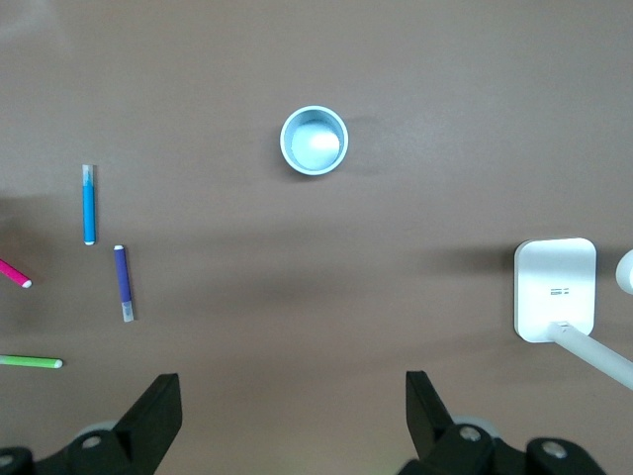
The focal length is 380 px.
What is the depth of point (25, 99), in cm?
61.2
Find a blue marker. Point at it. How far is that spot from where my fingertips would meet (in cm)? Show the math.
Where the fingertips would meet: at (293, 378), depth ≈ 16.4 cm
Blue marker: at (120, 252), depth ≈ 63.4 cm
Ahead = object depth - fingertip depth = 63.4 - 16.4 = 47.0 cm
Right of the fingertips ≈ -32.0 cm
Down from the fingertips ≈ -3.7 cm
Distance = √(ahead² + right² + down²) = √(47.0² + (-32.0)² + (-3.7)²) = 57.0 cm
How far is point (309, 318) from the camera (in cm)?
65.0
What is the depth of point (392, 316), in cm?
64.3
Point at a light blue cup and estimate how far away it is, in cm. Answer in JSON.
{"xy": [313, 141], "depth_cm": 59.8}
